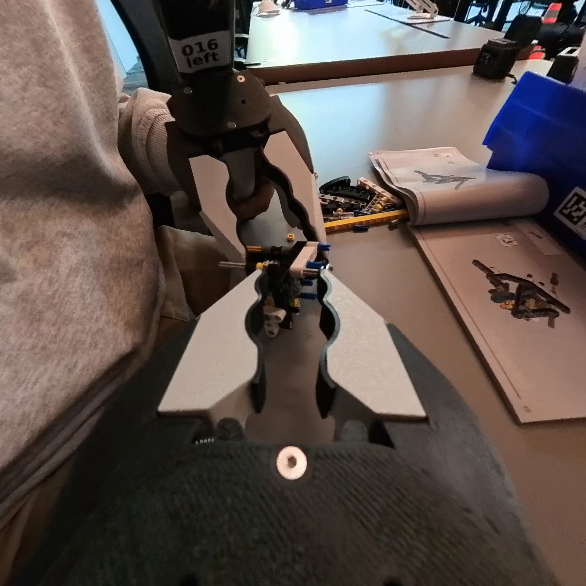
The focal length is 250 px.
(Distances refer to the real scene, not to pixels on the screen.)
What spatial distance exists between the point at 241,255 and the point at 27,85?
0.592 ft

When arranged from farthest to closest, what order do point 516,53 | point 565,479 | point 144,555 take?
point 516,53 → point 565,479 → point 144,555

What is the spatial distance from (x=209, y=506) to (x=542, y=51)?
2767mm

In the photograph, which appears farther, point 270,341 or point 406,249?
point 406,249

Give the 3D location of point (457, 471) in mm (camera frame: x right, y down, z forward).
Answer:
(35, 38, 52)

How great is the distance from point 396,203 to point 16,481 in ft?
1.284

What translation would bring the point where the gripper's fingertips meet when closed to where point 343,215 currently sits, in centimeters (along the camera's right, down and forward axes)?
(5.8, -7.5, 13.2)

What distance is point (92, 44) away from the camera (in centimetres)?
22.4

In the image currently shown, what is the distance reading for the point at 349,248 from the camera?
25.9 cm

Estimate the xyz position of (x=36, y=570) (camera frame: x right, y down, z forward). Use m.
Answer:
(-0.042, 0.046, 0.040)

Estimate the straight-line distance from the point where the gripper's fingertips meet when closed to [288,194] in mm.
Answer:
69

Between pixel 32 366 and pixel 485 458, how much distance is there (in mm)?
217

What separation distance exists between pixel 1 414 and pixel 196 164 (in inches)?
7.30

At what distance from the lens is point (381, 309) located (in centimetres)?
21.2

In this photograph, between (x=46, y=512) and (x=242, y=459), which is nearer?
(x=242, y=459)

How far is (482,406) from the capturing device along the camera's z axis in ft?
0.532

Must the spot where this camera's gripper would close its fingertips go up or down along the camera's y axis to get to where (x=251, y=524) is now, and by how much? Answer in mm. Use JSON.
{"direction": "down", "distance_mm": 54}

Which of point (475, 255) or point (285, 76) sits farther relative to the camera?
point (285, 76)

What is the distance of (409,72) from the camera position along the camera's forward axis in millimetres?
625

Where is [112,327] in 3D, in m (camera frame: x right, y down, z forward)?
(-0.134, 0.025, 0.183)

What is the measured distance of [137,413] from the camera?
0.062 m

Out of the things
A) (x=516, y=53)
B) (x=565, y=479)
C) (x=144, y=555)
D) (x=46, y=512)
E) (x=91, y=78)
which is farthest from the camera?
(x=516, y=53)

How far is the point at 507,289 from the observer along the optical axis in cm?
21.3

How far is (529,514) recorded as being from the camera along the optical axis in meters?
0.130

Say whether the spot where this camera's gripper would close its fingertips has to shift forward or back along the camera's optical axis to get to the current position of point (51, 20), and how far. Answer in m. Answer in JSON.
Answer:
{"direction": "forward", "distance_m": 0.023}

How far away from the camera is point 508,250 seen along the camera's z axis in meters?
0.238

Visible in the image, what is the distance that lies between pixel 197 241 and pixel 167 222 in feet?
0.522
